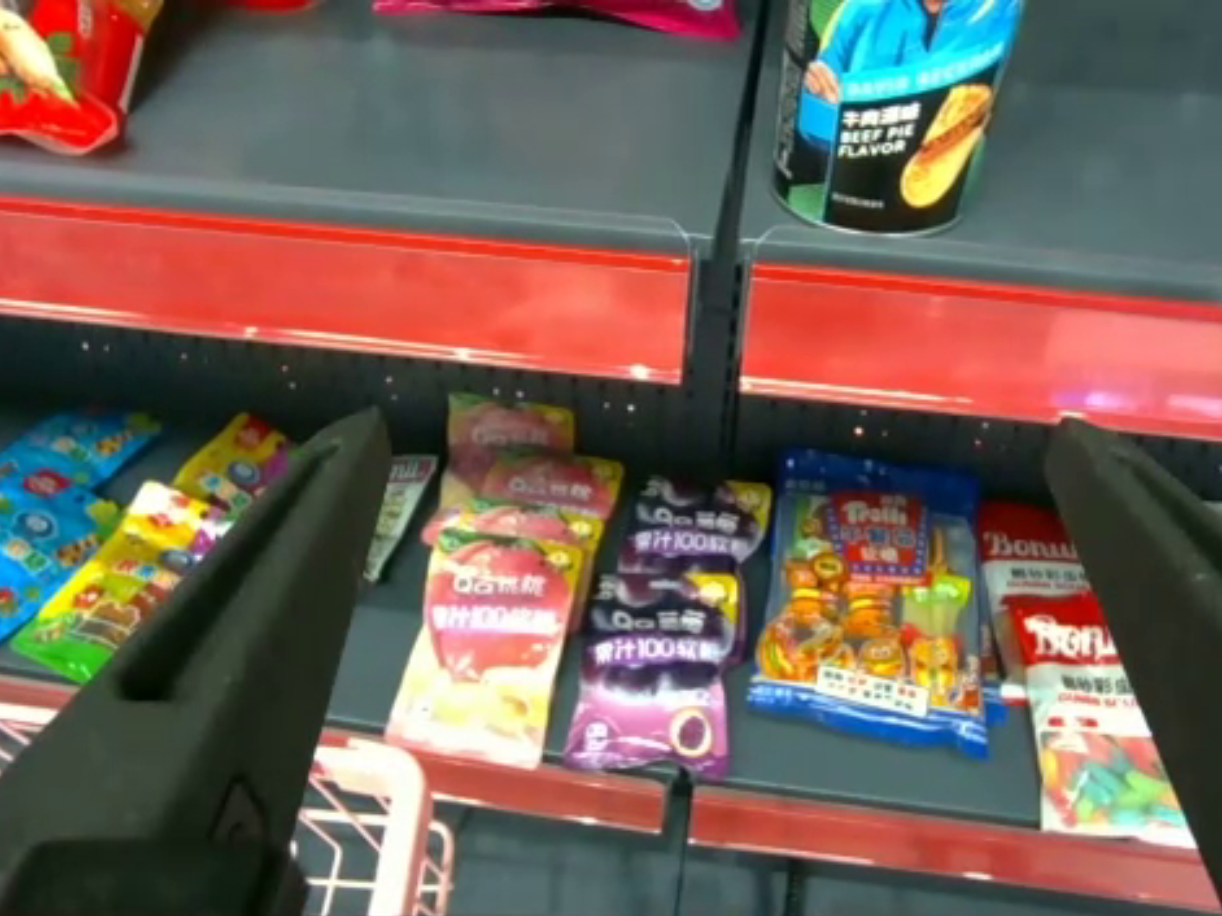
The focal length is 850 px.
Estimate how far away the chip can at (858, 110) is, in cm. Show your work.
Actual span ~ 6.0 cm
Endpoints: (780, 104), (987, 120)
Span in pixels = sqrt((987 - 780)**2 + (120 - 104)**2) = 208 px
Depth = focal length * actual span / span in pixels = 850 * 6.0 / 208 = 24.5 cm
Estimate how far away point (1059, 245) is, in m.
0.248
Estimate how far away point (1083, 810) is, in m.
0.542
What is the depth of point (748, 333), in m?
0.259
